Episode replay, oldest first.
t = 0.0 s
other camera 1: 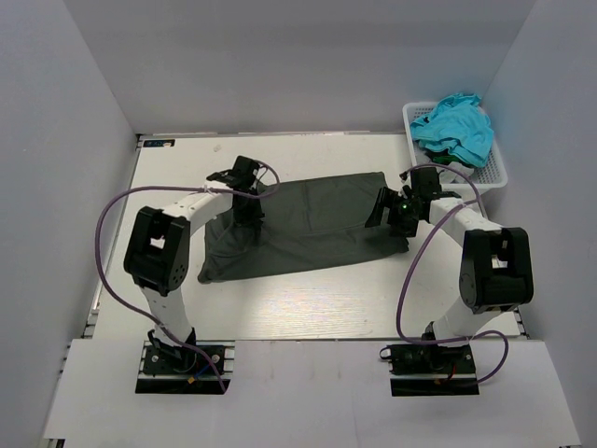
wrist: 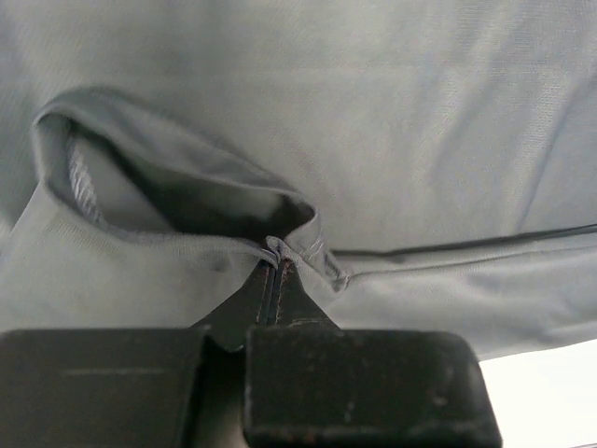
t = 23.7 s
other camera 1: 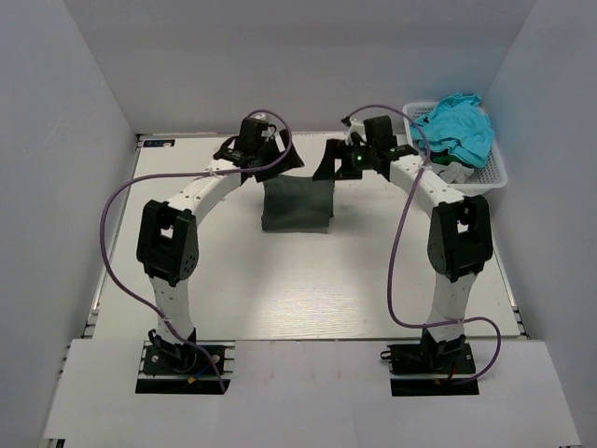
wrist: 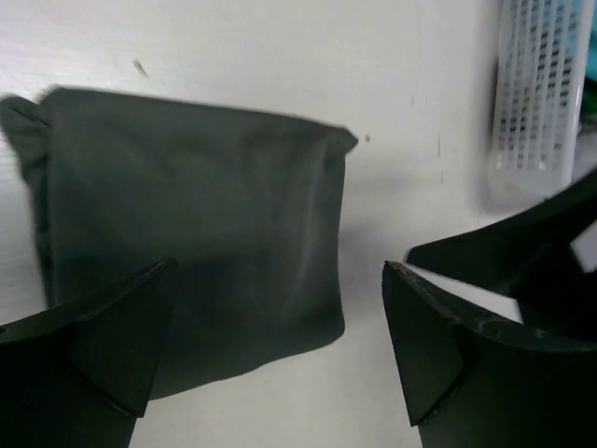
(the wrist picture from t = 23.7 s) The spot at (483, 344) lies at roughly 0.070 metres from the camera.
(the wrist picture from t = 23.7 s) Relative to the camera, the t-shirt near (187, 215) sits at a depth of 0.261 metres.
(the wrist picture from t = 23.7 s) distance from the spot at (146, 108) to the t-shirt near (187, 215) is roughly 0.076 metres
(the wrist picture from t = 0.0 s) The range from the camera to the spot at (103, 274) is 0.168 metres.
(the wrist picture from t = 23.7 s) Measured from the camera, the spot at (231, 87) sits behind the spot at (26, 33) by 0.069 metres.
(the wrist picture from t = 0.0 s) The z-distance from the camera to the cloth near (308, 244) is 0.176 metres.
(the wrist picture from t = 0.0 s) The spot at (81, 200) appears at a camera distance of 0.147 metres.
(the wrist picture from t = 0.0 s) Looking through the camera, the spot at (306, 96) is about 0.146 metres away.
